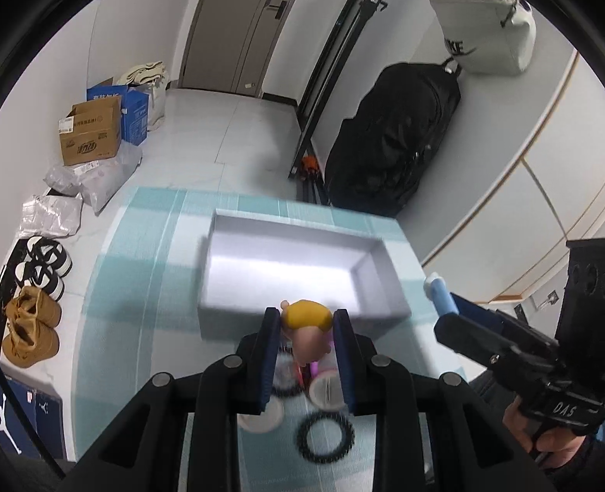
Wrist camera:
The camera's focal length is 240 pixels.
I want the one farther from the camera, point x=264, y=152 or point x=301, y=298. Point x=264, y=152 is the more distant one.
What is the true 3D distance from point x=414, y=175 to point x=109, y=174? Estimated: 101.5 cm.
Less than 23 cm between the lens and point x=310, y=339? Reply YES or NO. YES
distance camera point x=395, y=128 Close to 42.1 cm.
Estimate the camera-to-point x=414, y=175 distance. Around 47.9 cm.
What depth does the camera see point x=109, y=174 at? I'd say 66.3 cm.
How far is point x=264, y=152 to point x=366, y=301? Somewhere around 122.6 cm.
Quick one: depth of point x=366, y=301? Around 26.1 cm.
